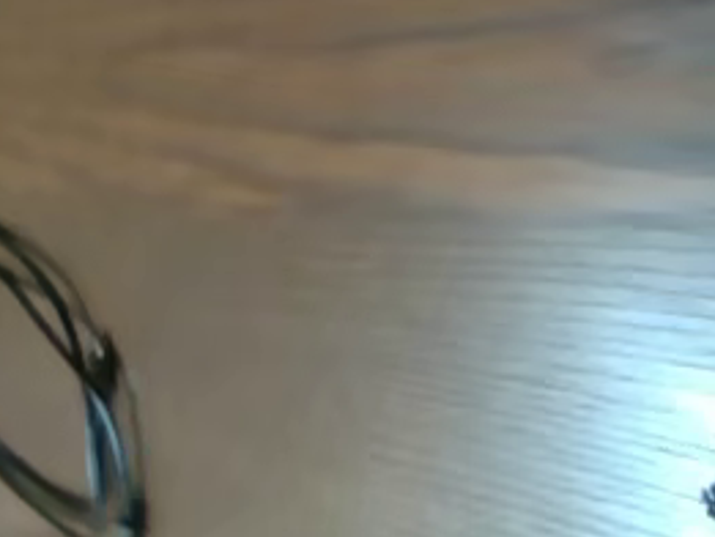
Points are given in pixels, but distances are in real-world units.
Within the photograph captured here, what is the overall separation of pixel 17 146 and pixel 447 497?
0.680 feet

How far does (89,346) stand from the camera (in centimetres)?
35.6

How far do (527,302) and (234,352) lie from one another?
0.114m

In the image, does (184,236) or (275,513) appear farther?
(275,513)

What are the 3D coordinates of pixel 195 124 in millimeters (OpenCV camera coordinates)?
(-52, -46, 277)

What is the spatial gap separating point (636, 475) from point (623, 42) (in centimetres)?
10.7

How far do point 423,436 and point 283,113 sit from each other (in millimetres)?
103

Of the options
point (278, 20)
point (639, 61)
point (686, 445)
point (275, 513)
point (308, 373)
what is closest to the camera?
point (639, 61)

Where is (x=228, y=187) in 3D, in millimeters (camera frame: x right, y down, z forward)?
(-41, -26, 278)

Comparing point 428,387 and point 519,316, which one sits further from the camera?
point 428,387

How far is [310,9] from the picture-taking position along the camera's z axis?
23.6 centimetres

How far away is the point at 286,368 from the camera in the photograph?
292mm

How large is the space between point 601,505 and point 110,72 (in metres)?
0.199

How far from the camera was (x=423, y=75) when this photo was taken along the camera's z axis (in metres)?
0.224

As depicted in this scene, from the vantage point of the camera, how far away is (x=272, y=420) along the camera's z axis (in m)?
0.306

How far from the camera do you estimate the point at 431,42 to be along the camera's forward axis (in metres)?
0.219

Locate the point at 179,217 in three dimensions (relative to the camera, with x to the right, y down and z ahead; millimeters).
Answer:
(-61, -17, 297)

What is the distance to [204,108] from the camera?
0.272m

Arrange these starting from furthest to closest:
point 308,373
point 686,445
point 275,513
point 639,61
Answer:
point 275,513, point 308,373, point 686,445, point 639,61

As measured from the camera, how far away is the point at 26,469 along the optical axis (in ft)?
1.397

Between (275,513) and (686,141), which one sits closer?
(686,141)

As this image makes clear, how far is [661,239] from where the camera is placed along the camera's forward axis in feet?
0.674
